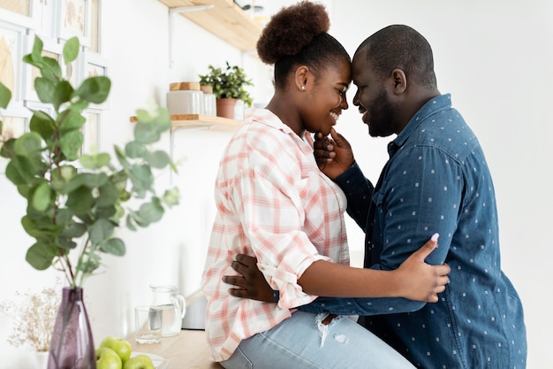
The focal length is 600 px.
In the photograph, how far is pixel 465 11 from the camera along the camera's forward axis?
3.56 m

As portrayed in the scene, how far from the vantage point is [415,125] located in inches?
56.9

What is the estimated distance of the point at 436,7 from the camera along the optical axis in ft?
11.8

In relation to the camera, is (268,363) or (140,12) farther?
(140,12)

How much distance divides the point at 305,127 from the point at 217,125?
0.65m

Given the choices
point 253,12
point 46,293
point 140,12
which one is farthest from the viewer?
point 253,12

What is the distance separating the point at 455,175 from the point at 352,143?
2.40 meters

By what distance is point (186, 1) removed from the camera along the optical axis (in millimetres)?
1980

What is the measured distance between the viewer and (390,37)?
1485 mm

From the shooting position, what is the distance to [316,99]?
153cm

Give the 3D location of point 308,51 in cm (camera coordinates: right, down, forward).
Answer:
(8, -34, 152)

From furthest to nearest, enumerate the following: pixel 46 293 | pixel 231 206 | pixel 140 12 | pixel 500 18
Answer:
pixel 500 18 → pixel 140 12 → pixel 231 206 → pixel 46 293

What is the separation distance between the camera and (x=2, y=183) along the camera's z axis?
1.20m

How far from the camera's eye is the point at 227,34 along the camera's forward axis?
260 cm

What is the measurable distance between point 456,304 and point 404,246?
8.3 inches

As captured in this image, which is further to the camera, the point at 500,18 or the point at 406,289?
the point at 500,18

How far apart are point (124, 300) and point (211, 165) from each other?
959 mm

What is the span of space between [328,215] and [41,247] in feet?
2.43

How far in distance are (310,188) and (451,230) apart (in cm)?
35

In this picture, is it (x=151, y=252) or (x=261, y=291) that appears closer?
(x=261, y=291)

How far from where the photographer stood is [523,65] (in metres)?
3.48

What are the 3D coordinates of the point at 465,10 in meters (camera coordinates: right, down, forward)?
(1.13, -1.04, 3.56)

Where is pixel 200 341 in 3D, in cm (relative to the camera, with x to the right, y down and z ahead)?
(-23, 47, 178)
